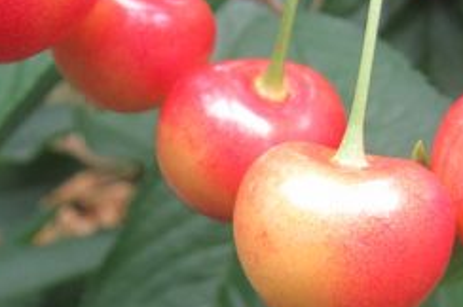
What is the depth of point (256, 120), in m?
0.153
